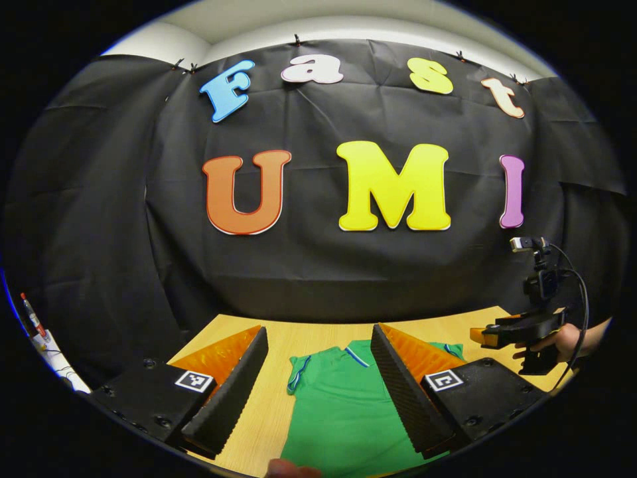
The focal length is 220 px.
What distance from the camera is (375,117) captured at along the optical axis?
1.806 feet

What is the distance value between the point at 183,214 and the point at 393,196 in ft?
2.228

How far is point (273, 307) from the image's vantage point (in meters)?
0.651

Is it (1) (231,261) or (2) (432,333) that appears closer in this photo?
(2) (432,333)

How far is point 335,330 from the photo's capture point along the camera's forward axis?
58.5 centimetres

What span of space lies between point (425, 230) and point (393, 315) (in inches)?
12.84

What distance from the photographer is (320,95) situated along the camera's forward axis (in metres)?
0.559

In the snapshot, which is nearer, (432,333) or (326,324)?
(432,333)

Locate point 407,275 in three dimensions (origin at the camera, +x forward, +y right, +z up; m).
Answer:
(0.595, 0.269, -0.126)

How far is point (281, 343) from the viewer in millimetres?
527

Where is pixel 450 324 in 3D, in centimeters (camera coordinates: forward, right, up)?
(52.6, 41.7, -30.8)

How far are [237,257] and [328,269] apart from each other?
28.9 centimetres

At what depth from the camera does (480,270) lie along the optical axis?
56.7 cm

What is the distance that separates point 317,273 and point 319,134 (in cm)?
48.0

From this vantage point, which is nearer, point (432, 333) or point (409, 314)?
point (432, 333)

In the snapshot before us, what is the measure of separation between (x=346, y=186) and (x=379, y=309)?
1.448ft

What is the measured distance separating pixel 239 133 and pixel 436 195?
2.236 ft

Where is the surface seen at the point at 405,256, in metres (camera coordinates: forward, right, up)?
(0.586, 0.257, -0.058)

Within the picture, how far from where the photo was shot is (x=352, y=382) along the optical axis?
36.7 cm

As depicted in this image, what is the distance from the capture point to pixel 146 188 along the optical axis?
22.30 inches

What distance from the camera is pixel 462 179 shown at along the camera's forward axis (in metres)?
0.531
